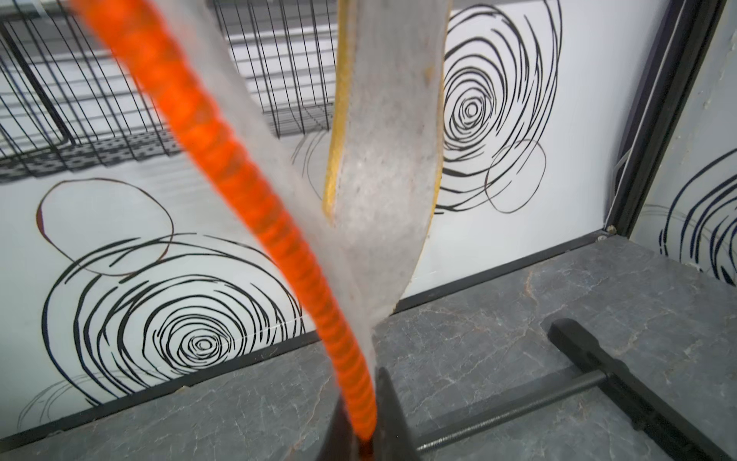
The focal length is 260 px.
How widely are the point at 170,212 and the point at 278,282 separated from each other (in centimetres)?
15.8

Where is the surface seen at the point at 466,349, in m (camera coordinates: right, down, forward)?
(0.130, 0.140, 0.332)

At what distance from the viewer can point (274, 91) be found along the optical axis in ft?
0.924

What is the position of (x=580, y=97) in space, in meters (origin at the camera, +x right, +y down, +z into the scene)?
(0.340, -0.202, 0.406)

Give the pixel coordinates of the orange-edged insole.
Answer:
(279, 247)

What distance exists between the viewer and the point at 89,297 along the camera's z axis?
1.041 feet

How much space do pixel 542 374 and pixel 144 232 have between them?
493mm

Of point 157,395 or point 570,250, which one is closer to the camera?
point 157,395

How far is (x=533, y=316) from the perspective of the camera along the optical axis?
35.7cm

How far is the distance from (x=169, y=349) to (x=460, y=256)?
0.475 meters

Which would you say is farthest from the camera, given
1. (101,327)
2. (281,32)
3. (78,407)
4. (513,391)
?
(78,407)

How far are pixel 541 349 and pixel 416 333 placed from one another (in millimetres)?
153

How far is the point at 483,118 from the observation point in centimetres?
37.7

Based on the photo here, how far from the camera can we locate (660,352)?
29.5cm

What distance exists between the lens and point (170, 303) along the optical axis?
35.0cm

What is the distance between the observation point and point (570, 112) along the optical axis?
1.358ft

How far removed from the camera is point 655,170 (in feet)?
1.437

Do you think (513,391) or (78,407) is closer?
(513,391)
